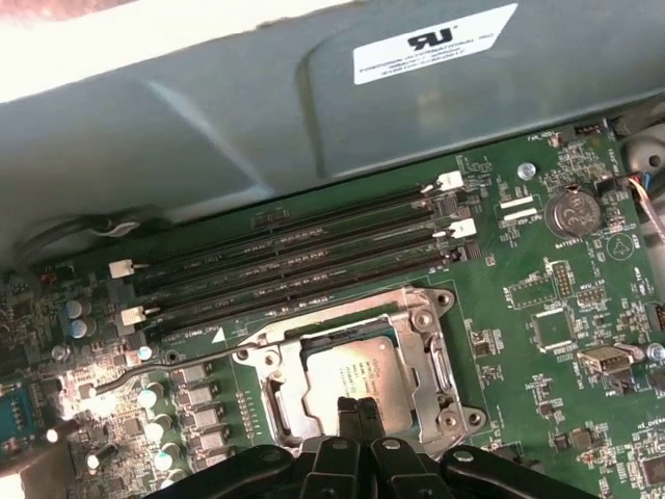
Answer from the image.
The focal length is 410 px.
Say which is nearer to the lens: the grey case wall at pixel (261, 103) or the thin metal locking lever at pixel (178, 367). The grey case wall.
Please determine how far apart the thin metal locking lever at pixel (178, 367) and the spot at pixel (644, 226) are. ~23.6 centimetres.
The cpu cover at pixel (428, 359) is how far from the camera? ~18.0 centimetres.
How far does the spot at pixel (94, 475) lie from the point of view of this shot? ~18.8 centimetres.
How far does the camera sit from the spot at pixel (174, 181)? ~13.8 centimetres.
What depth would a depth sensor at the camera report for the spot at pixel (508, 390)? ~18.6 centimetres.
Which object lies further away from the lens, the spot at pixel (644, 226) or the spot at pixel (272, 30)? The spot at pixel (644, 226).
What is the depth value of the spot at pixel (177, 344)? ~18.8 centimetres.
